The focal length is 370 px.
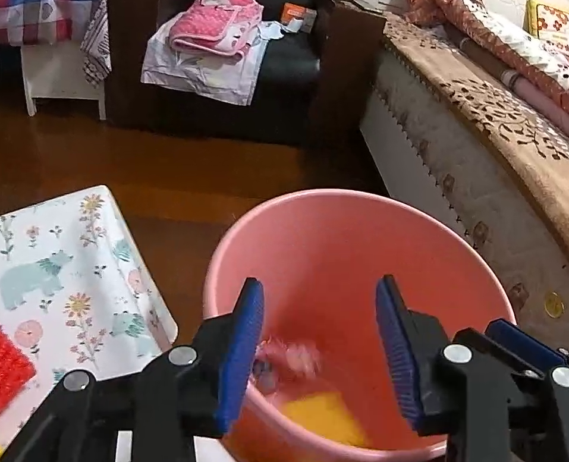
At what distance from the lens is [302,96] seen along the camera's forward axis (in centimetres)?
117.9

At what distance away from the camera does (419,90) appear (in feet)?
2.894

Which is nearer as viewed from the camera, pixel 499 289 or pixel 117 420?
pixel 117 420

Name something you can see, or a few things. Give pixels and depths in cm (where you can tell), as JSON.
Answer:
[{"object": "table", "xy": [46, 262], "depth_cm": 24.6}, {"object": "crumpled red-and-white wrapper", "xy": [290, 357]}, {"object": "bed", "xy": [534, 161], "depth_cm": 52.6}, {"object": "yellow foam net", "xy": [323, 417]}, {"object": "pink bucket", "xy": [266, 232], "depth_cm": 29.3}]

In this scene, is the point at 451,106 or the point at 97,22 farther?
the point at 97,22

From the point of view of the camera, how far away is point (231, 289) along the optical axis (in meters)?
0.255

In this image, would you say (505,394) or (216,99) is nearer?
(505,394)

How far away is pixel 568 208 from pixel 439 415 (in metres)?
0.549

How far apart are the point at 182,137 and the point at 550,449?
1353mm

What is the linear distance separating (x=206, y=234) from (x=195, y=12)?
762 millimetres

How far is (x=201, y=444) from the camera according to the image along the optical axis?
0.178 meters

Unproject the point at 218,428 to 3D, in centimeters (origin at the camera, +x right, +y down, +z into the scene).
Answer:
(-1.5, 4.3, 7.0)

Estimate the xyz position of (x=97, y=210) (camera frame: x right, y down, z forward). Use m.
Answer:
(-0.159, -0.014, 0.282)

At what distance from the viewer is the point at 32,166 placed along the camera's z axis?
1.037m

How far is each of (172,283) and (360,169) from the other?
2.572ft

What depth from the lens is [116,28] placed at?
974 millimetres

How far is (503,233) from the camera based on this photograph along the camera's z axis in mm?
570

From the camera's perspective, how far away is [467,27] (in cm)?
100.3
